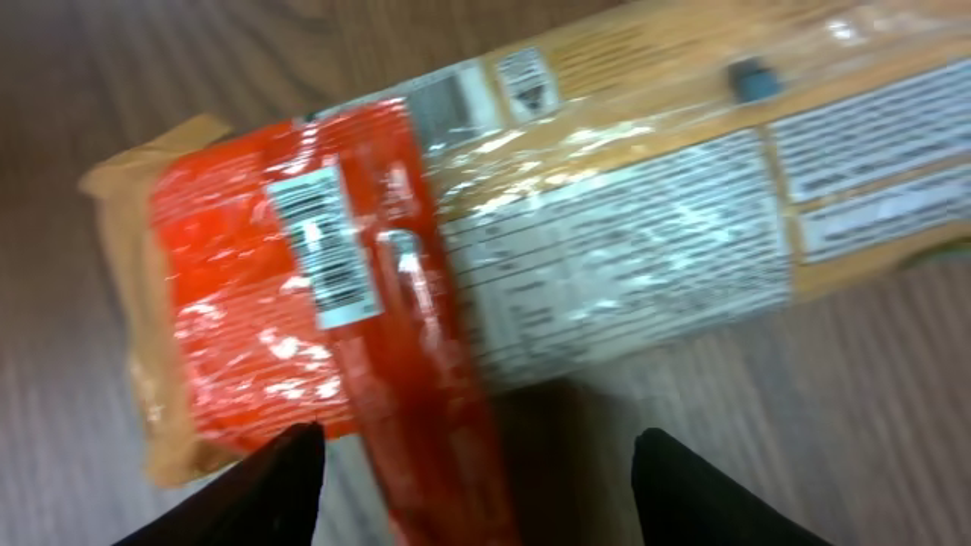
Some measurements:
Input: Measure the white barcode located at (308, 196) for me, longest side.
Options: 4mm | 35mm | 17mm | 9mm
Output: 35mm
Input: Estimate the white barcode located at (308, 196)'s real width, not how big it looks in the image.
Output: 13mm
Input: How far away from the viewer does the white barcode located at (308, 196) sit?
Options: 179mm | 109mm | 40mm | 66mm
Output: 109mm
